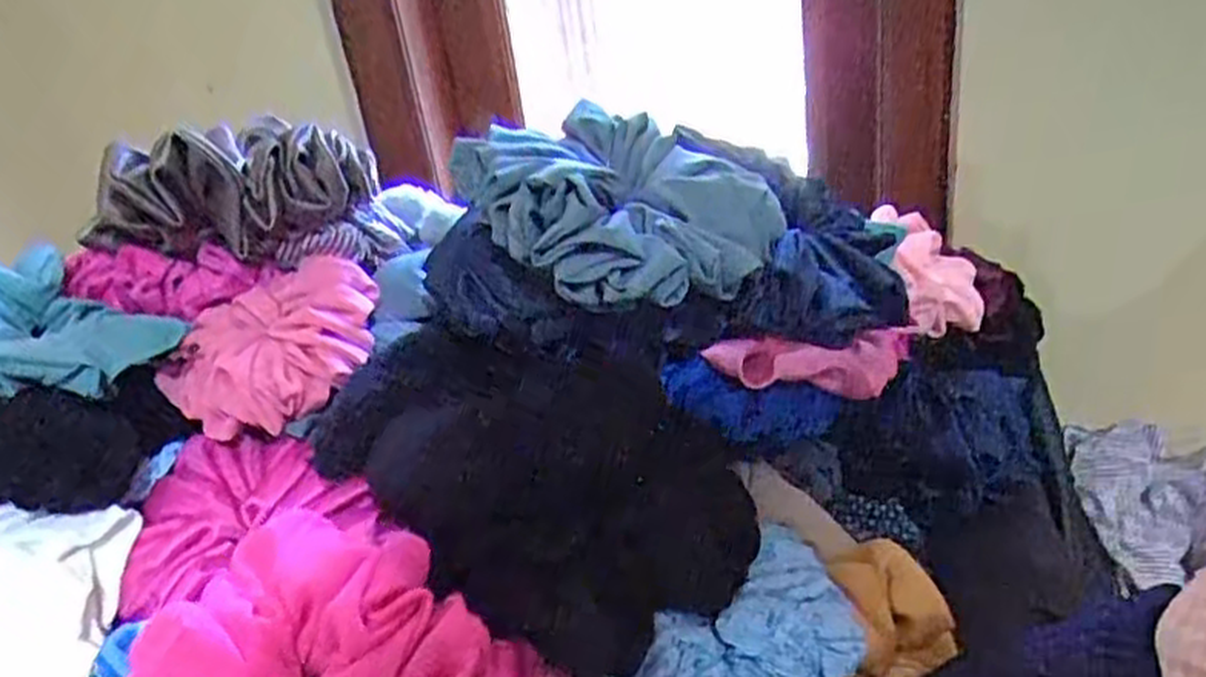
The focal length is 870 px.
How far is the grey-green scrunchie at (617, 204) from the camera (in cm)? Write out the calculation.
Edges: (453, 140), (740, 289)
Physical span ≈ 13.4 cm
Span in the image = sqrt((740 - 453)^2 + (289 - 140)^2) = 323 px
Distance from the camera = focal length * physical span / span in the image = 870 * 13.4 / 323 = 36.1 cm
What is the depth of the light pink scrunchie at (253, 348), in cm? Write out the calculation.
Edges: (179, 410), (376, 283)
Physical span ≈ 10.7 cm
Span in the image = sqrt((376 - 179)^2 + (410 - 283)^2) = 234 px
Distance from the camera = focal length * physical span / span in the image = 870 * 10.7 / 234 = 39.8 cm
